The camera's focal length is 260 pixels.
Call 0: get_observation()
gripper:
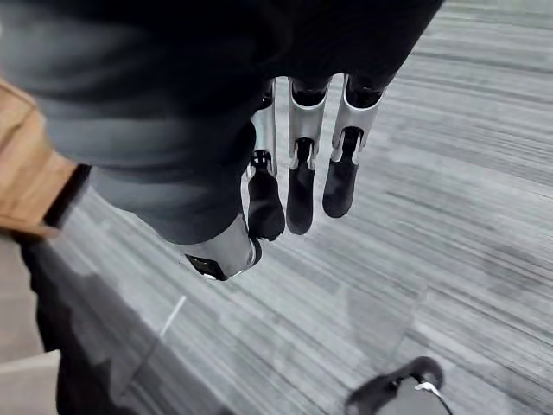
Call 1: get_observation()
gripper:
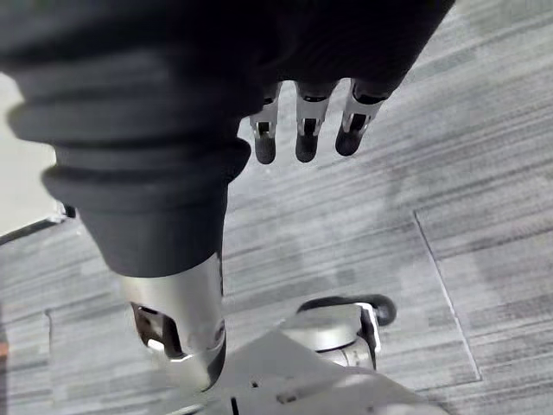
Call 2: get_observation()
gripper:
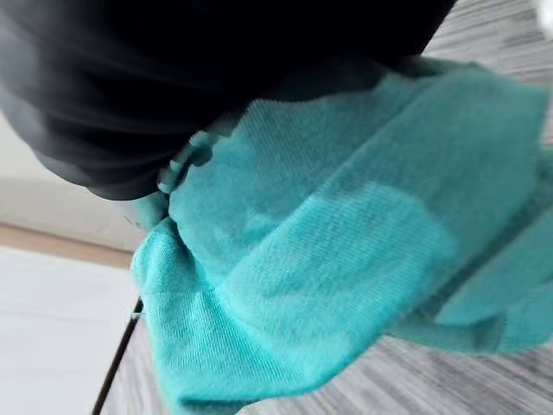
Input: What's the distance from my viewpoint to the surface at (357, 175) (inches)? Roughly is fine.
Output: 2
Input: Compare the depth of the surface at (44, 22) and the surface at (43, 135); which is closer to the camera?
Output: surface at (44, 22)
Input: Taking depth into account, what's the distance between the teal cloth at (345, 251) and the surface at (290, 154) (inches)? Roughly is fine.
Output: 1
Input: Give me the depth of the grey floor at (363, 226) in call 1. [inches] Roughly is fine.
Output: 22
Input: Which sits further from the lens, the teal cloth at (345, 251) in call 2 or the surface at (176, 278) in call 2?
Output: surface at (176, 278) in call 2
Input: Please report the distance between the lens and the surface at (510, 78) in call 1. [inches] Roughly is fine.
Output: 21
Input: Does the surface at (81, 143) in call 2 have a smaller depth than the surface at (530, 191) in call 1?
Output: Yes.
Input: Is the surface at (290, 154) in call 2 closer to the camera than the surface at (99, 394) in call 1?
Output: Yes.
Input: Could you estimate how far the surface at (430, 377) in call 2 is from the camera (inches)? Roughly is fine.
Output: 20
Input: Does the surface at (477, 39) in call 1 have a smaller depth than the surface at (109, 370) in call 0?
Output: Yes.
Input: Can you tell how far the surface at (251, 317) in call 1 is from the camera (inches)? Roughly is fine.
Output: 23
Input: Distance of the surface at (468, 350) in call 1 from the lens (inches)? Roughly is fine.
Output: 18
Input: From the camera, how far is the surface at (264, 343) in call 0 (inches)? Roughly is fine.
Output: 24
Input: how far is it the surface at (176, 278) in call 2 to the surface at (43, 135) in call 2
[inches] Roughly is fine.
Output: 2
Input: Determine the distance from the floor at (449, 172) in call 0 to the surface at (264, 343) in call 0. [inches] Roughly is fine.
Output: 22
